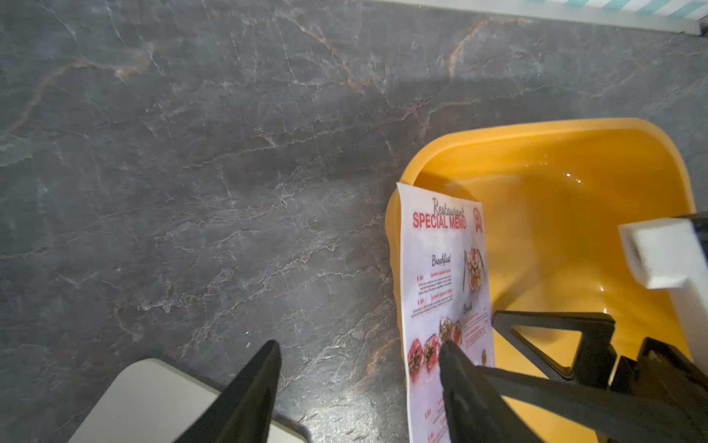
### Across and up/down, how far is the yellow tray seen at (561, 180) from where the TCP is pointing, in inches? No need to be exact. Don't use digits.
Right: eight inches, then up: zero inches

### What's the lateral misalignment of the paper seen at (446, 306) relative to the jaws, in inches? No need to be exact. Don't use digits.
Right: two inches

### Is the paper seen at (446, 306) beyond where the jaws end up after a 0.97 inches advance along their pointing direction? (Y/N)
Y

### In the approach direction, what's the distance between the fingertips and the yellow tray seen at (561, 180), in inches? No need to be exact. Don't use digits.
Seven inches

